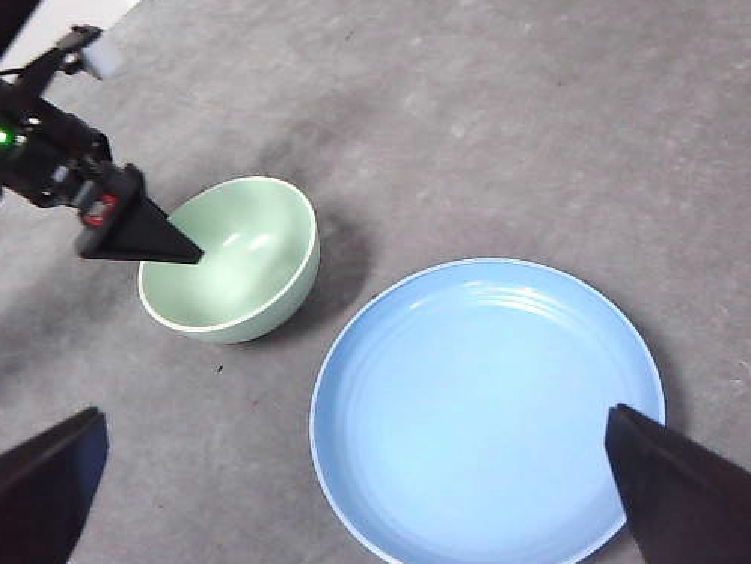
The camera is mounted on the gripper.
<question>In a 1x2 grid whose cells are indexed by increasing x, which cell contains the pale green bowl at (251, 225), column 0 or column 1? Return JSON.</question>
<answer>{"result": "column 0"}</answer>
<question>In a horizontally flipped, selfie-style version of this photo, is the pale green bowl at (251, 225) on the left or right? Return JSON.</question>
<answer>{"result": "right"}</answer>
